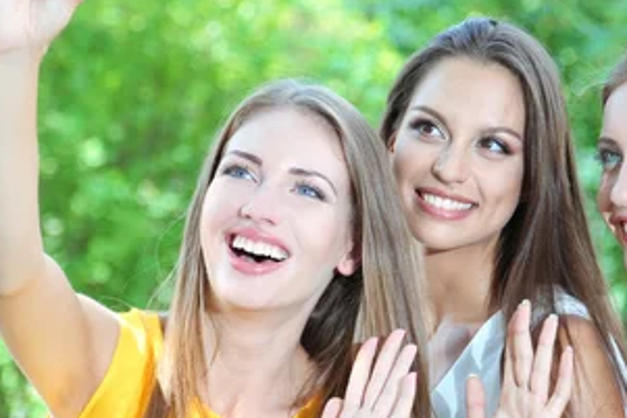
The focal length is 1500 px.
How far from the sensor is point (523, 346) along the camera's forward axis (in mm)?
2598

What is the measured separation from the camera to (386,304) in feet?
8.91

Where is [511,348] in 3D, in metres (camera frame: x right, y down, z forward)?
(0.35, 0.25, 2.65)

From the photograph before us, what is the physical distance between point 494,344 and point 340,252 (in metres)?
0.44

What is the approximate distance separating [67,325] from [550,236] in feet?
3.46

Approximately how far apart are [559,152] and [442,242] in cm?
30

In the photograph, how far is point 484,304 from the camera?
3059 mm

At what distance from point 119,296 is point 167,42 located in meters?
0.95

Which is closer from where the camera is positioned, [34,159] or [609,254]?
[34,159]

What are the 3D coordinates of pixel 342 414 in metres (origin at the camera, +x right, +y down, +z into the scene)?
(0.05, 0.34, 2.51)

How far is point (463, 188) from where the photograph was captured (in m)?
2.89

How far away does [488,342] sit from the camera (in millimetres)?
2959

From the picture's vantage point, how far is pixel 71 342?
241 centimetres

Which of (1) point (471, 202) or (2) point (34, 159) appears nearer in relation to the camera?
(2) point (34, 159)

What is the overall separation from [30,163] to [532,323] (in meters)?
1.10

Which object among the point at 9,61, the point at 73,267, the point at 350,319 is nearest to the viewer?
the point at 9,61

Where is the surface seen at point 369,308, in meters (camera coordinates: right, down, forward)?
(0.10, 0.18, 2.71)

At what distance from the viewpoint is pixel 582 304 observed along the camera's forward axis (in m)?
2.92

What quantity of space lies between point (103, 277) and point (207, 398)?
2462mm

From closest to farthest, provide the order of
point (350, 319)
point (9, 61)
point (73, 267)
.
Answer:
point (9, 61) < point (350, 319) < point (73, 267)

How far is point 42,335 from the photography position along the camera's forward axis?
7.71 feet

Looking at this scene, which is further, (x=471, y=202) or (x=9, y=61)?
(x=471, y=202)

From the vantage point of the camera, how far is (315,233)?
261cm
